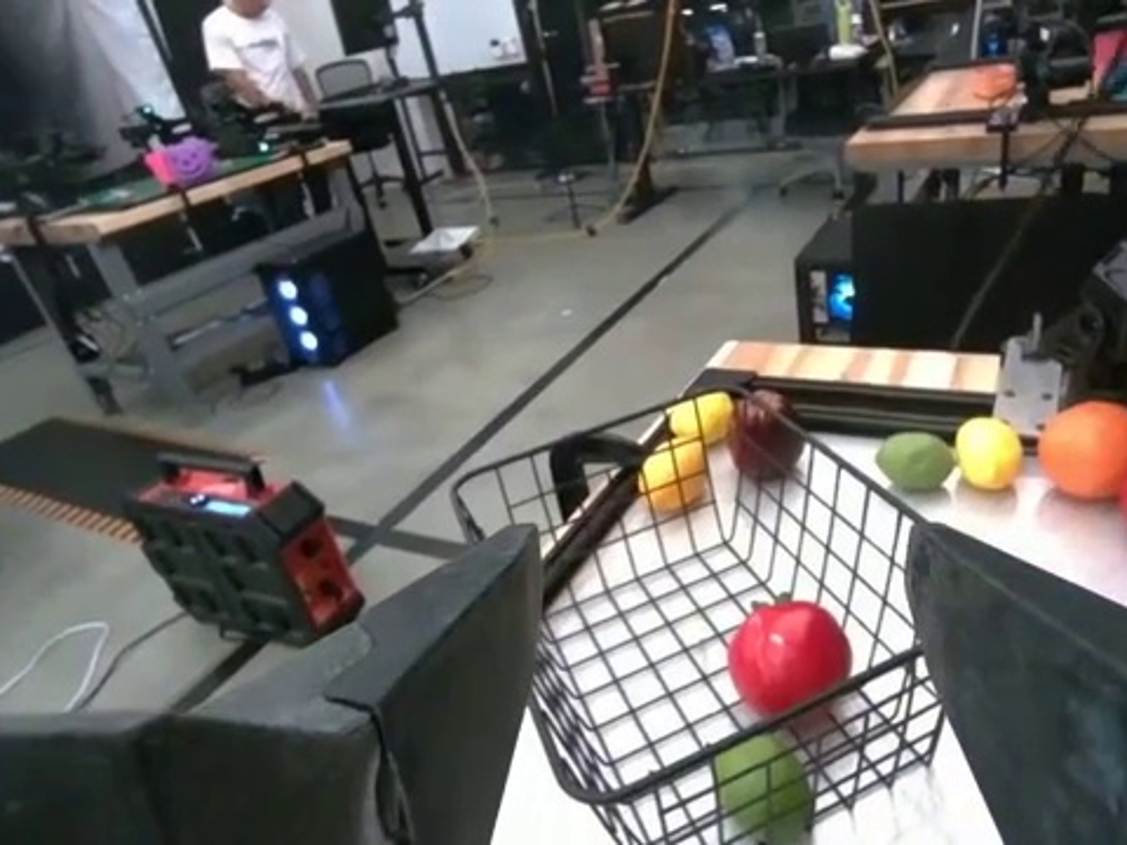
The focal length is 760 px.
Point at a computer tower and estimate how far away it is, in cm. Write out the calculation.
Position in the image: (334, 308)
Opposite edges: (311, 242), (354, 351)
Apparent size = sqrt((354 - 311)^2 + (351 - 242)^2) = 117 px
Actual size: about 51.3 cm
Depth = focal length * actual size / apparent size = 760 * 51.3 / 117 = 333.2 cm
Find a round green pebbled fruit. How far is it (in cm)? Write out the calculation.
Position in the image: (773, 794)
Opposite edges: (721, 809), (806, 780)
Apparent size = sqrt((806 - 721)^2 + (809 - 780)^2) = 90 px
Actual size: about 4.4 cm
Depth = focal length * actual size / apparent size = 760 * 4.4 / 90 = 37.2 cm
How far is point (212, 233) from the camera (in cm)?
339.3
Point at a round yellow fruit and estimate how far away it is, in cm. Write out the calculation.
Position in the image: (987, 444)
Opposite edges: (989, 418), (989, 489)
Apparent size = 489 - 418 = 71 px
Actual size: about 5.6 cm
Depth = focal length * actual size / apparent size = 760 * 5.6 / 71 = 59.9 cm
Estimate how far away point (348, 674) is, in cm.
6.3
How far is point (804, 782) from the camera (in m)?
0.373
